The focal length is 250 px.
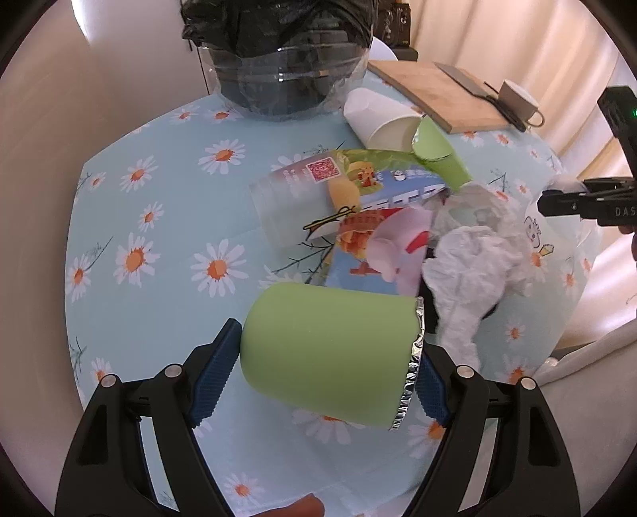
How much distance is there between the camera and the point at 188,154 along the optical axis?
0.26 m

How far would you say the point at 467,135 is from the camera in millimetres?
312

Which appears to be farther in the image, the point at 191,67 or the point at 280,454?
the point at 191,67

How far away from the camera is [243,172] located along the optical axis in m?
0.25

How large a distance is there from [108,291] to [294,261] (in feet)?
0.68

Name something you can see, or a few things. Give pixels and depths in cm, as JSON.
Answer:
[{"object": "green foil-rimmed cup", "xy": [331, 354], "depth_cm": 9.3}, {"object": "daisy tablecloth", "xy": [167, 222], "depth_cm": 22.3}]

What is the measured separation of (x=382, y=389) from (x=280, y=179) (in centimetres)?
14.8

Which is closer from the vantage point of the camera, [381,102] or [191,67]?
[381,102]

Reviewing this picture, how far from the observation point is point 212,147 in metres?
0.27

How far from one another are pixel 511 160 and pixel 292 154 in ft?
1.22

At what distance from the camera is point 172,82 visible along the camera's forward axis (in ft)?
2.71

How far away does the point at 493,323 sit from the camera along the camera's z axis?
0.19 meters

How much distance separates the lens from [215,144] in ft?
0.89

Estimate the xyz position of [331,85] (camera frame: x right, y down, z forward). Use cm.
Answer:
(1.6, -21.6, 25.0)

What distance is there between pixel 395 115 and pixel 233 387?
300mm

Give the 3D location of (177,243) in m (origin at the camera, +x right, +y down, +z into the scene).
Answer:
(-0.138, -0.015, 0.214)

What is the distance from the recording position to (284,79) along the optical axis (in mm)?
217
